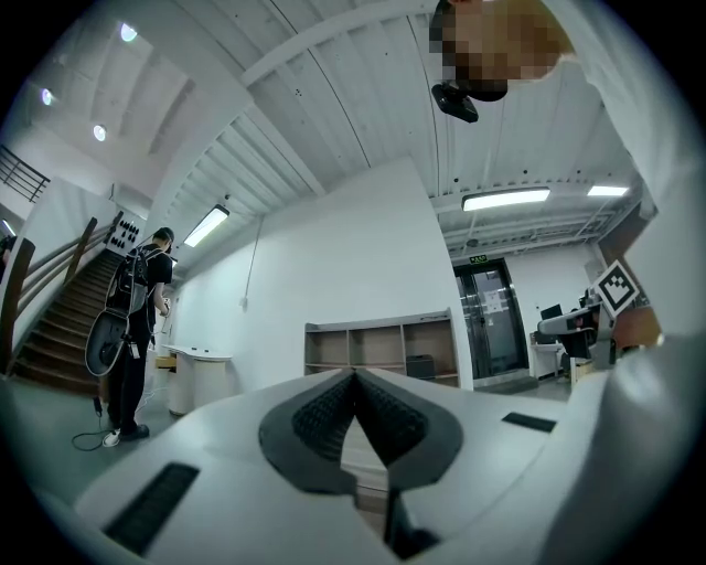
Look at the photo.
Pixel column 472, row 164 is at a depth of 1.45 metres.
Depth comparison of pixel column 267, row 217 and pixel column 469, row 150: the farther is pixel column 267, row 217.
Taking depth into account, pixel column 472, row 164 and pixel column 267, row 217 are 2.74 metres apart.
In camera coordinates, pixel column 477, row 252 has a depth of 2.97 metres.
